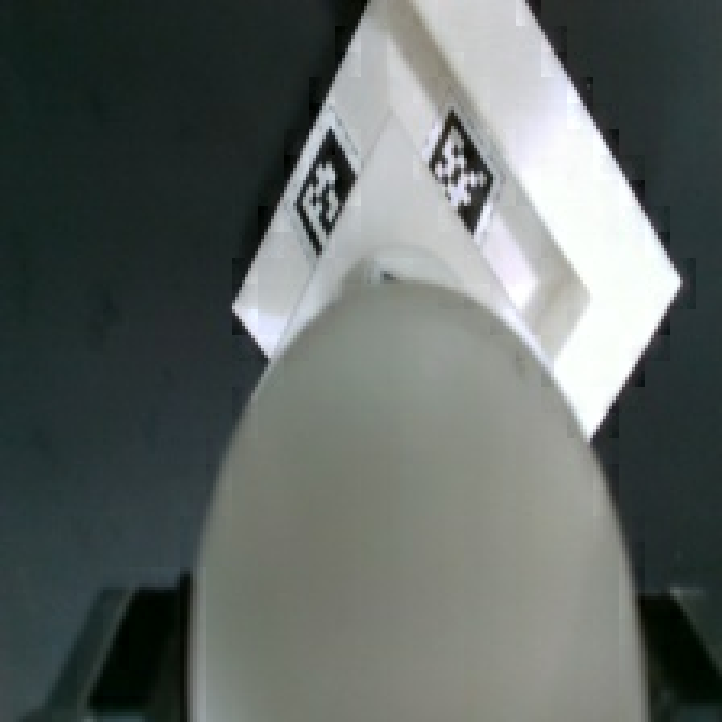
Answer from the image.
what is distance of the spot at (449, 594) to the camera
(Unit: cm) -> 6.8
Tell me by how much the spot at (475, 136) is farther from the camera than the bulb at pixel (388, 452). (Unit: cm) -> 10.5
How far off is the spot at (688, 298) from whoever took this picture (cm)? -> 19.5
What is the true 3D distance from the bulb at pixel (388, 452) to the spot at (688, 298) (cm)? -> 17.4
